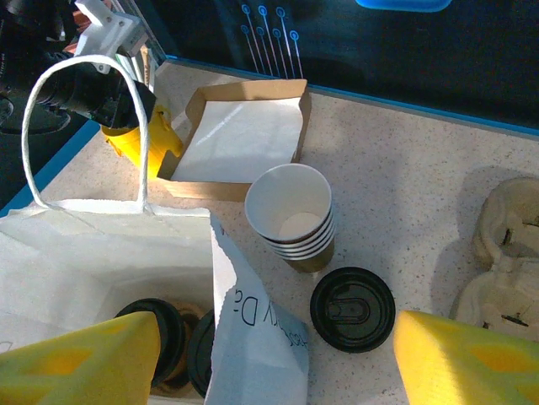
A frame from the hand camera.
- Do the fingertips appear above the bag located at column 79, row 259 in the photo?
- No.
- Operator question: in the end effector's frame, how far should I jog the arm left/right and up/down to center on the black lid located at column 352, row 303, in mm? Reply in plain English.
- The sideways and vertical offset from the gripper's axis to the black lid located at column 352, row 303 is 90 millimetres to the right and 191 millimetres down.
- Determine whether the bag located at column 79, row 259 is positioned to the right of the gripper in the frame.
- no
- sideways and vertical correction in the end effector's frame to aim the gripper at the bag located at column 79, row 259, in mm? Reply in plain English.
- The sideways and vertical offset from the gripper's axis to the bag located at column 79, row 259 is 184 millimetres to the left and 111 millimetres down.
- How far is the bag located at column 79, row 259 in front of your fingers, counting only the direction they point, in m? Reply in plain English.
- Depth-wise, along the approach, the bag located at column 79, row 259 lies in front of the fingers by 0.187 metres.
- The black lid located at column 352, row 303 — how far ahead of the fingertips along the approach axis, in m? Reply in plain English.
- Projected onto the approach axis, the distance from the fingertips to the black lid located at column 352, row 303 comes to 0.217 metres.
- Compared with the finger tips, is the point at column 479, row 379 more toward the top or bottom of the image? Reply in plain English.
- The point at column 479, row 379 is closer to the bottom edge than the finger tips.
